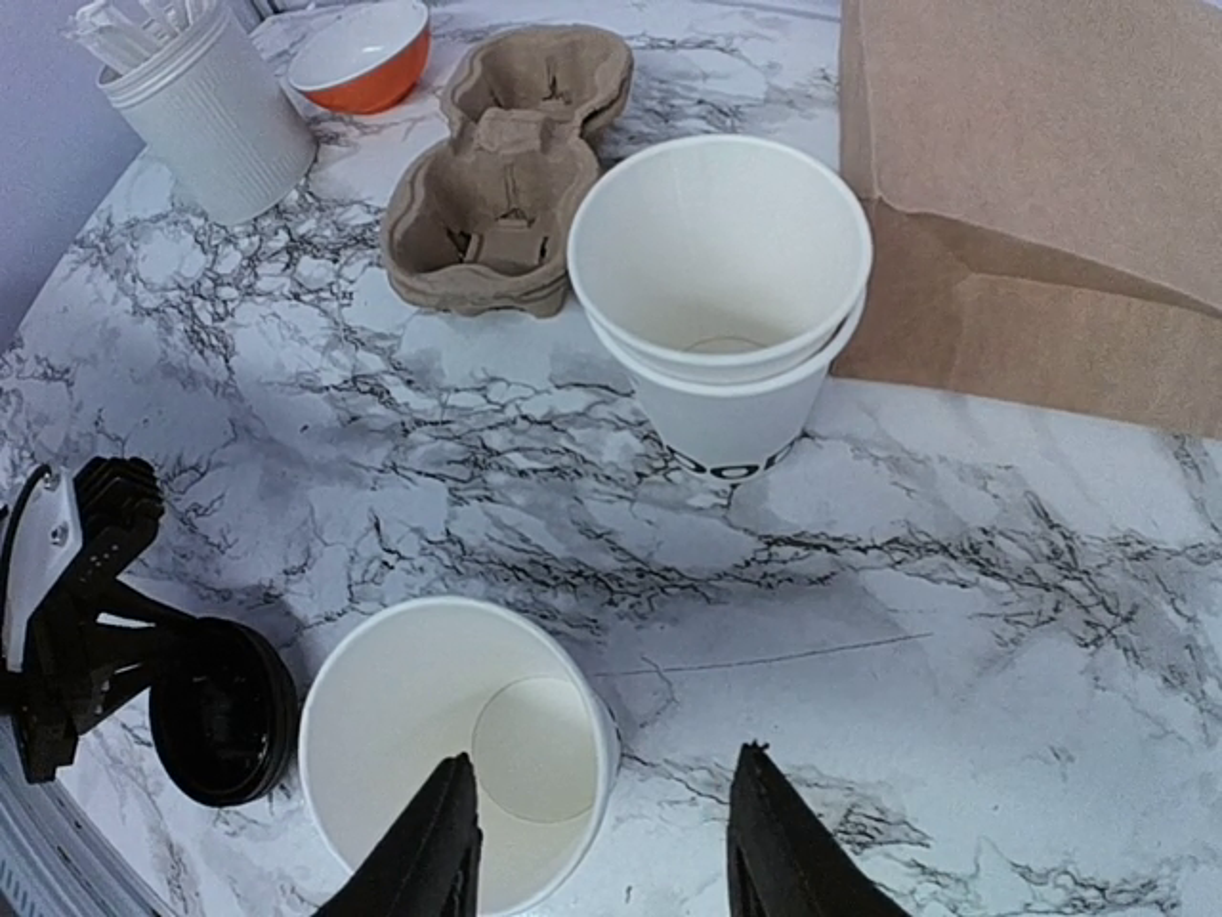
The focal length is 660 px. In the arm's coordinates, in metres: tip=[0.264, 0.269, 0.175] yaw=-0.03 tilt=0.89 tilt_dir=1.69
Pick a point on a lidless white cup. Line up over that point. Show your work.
Lidless white cup: pixel (722, 249)
Spot straight below the gripper: (674, 753)
Error right in the image ≈ 0.033 m
Error up in the image ≈ 0.169 m
Image right, in the arm's axes = (cos(yaw), sin(yaw)) = (cos(-0.03), sin(-0.03)) = (1.000, -0.030)
Image up, in the arm's axes = (-sin(yaw), cos(yaw)) = (0.030, 1.000)
Move = error right × image right + error up × image up = 0.033 × (1.000, -0.030) + 0.169 × (0.030, 1.000) = (0.038, 0.168) m
Goal = tip + move = (0.264, 0.269) + (0.038, 0.168) = (0.302, 0.437) m
Distance to move = √(0.038² + 0.168²) = 0.172 m
Lined up before moving (within 0.02 m)? 0.172 ≥ 0.02, so no
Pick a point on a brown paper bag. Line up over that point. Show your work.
Brown paper bag: pixel (1033, 142)
Spot straight below the gripper: (674, 753)
Error right in the image ≈ 0.160 m
Error up in the image ≈ 0.193 m
Image right, in the arm's axes = (cos(yaw), sin(yaw)) = (cos(-0.03), sin(-0.03)) = (1.000, -0.030)
Image up, in the arm's axes = (-sin(yaw), cos(yaw)) = (0.030, 1.000)
Move = error right × image right + error up × image up = 0.160 × (1.000, -0.030) + 0.193 × (0.030, 1.000) = (0.166, 0.188) m
Goal = tip + move = (0.264, 0.269) + (0.166, 0.188) = (0.430, 0.457) m
Distance to move = √(0.166² + 0.188²) = 0.251 m
Lined up before moving (within 0.02 m)? 0.251 ≥ 0.02, so no
